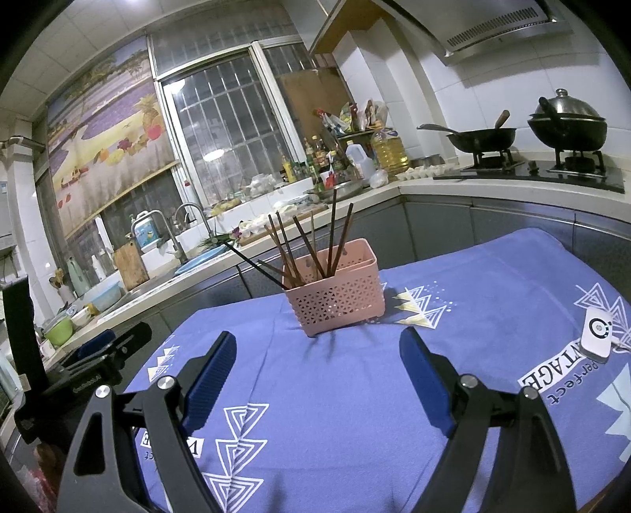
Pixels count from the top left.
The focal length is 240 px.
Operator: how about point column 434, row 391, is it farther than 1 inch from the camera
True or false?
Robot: True
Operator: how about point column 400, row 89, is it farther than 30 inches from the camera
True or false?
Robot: True
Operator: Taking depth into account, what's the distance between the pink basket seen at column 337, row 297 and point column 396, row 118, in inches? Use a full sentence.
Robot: The 3D distance between the pink basket seen at column 337, row 297 and point column 396, row 118 comes to 48.7 inches.
